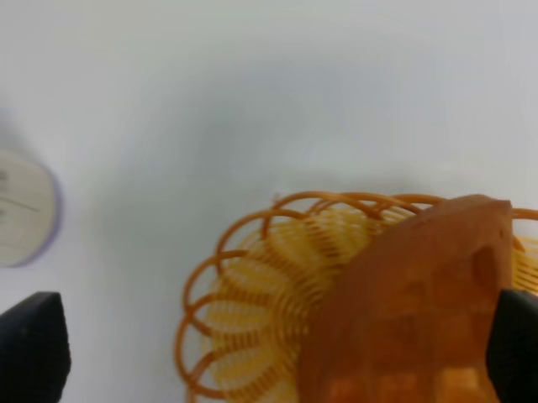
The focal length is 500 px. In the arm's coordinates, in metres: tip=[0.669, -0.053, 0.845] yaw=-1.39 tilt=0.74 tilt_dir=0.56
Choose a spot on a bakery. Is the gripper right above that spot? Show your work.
Bakery: at (411, 311)
Going straight down, the gripper lands at: (339, 341)
Offset right in the image ≈ 0.025 m
Offset up in the image ≈ 0.010 m
Image right, in the arm's axes = (cos(yaw), sin(yaw)) = (cos(-1.39), sin(-1.39)) = (0.180, -0.984)
Image up, in the arm's axes = (-sin(yaw), cos(yaw)) = (0.984, 0.180)
Move = offset right * image right + offset up * image up = 0.025 * (0.180, -0.984) + 0.010 * (0.984, 0.180) = (0.014, -0.023) m
Goal = tip + move = (0.669, -0.053) + (0.014, -0.023) = (0.683, -0.076) m
Distance to move = sqrt(0.014^2 + (-0.023)^2) = 0.027 m
Lined up (within 0.02 m)? 0.027 >= 0.02, so no
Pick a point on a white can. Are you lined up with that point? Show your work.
White can: at (25, 210)
Going straight down, the gripper lands at: (339, 341)
Offset right in the image ≈ -0.180 m
Offset up in the image ≈ 0.074 m
Image right, in the arm's axes = (cos(yaw), sin(yaw)) = (cos(-1.39), sin(-1.39)) = (0.180, -0.984)
Image up, in the arm's axes = (-sin(yaw), cos(yaw)) = (0.984, 0.180)
Move = offset right * image right + offset up * image up = -0.180 * (0.180, -0.984) + 0.074 * (0.984, 0.180) = (0.040, 0.190) m
Goal = tip + move = (0.669, -0.053) + (0.040, 0.190) = (0.709, 0.137) m
Distance to move = sqrt(0.040^2 + 0.190^2) = 0.194 m
Lined up (within 0.02 m)? 0.194 >= 0.02, so no
